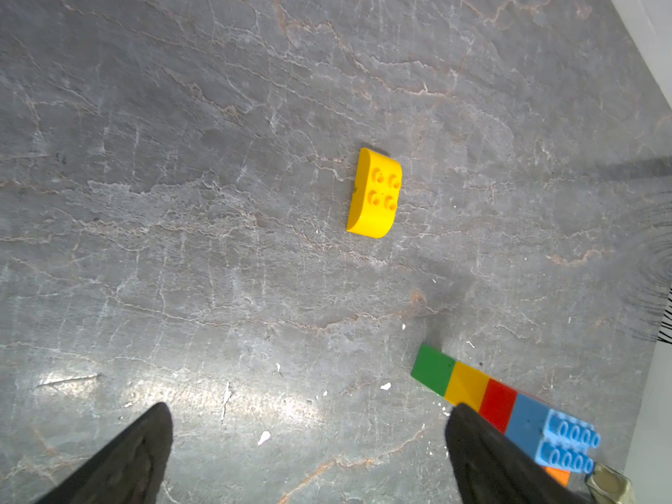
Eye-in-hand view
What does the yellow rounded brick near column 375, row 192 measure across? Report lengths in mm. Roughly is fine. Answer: 37 millimetres
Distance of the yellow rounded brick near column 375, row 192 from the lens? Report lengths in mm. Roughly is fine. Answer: 215 millimetres
